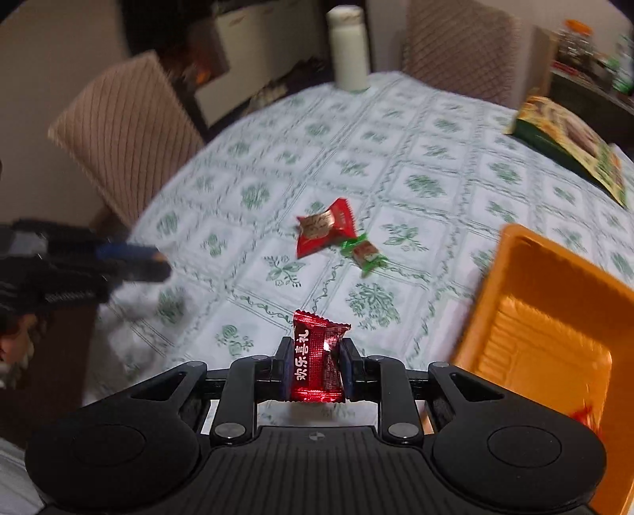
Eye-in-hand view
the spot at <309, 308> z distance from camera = 10.6 inches
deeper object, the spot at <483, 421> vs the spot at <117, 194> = the spot at <117, 194>
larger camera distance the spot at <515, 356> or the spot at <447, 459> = the spot at <515, 356>
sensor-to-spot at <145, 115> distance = 29.0 inches
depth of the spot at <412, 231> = 11.8 inches
